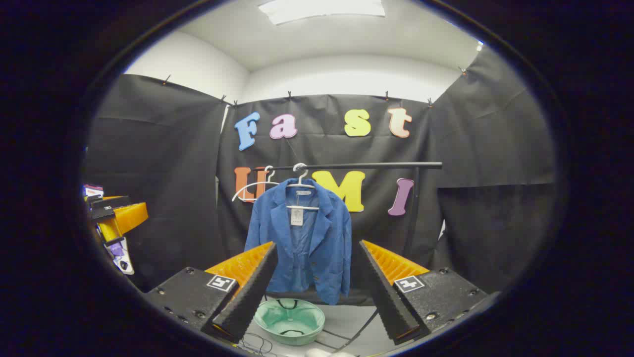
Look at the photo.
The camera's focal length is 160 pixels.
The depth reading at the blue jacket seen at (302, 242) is 63.2 cm.
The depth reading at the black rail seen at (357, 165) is 47.0 cm.
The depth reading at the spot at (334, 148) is 109.7 cm.
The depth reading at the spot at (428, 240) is 90.3 cm.
